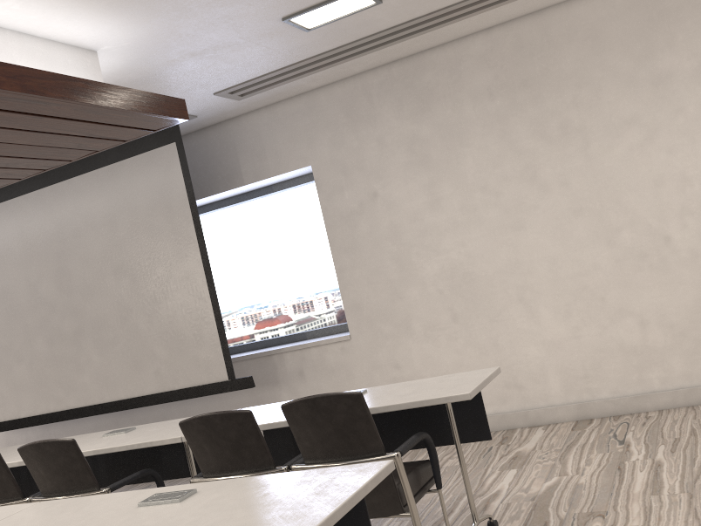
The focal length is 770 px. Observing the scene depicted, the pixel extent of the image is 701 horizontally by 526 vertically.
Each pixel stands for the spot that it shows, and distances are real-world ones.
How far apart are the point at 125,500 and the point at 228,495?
0.50m

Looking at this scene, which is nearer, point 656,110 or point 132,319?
point 656,110

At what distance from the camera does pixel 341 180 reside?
6.24 meters

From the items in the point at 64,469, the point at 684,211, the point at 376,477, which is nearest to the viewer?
the point at 376,477

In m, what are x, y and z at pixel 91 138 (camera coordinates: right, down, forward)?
(-1.47, -0.71, 4.36)

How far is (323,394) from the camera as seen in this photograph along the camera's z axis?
10.1ft

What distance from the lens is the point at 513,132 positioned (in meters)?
5.66

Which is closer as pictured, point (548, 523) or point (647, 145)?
point (548, 523)

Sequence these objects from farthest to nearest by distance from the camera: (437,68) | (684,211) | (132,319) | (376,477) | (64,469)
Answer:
(132,319), (437,68), (684,211), (64,469), (376,477)

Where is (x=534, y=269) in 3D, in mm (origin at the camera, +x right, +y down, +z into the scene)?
(1348, 44, 5674)

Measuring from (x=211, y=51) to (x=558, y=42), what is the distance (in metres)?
2.46

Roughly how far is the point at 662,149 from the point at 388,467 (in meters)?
3.80

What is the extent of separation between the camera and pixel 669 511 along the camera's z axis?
11.7 ft

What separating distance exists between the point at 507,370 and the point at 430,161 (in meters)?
1.68

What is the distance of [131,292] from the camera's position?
636 cm

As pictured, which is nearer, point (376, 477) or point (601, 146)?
point (376, 477)

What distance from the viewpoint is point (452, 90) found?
5819mm

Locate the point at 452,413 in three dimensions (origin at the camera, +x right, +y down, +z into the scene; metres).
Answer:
(0.47, 0.69, 3.59)

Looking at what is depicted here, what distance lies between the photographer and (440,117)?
5.87 meters

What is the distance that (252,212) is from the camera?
7.07 meters

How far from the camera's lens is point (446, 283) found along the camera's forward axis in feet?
19.5

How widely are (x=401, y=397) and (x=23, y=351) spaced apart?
463 cm

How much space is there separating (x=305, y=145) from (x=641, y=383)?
3138 mm
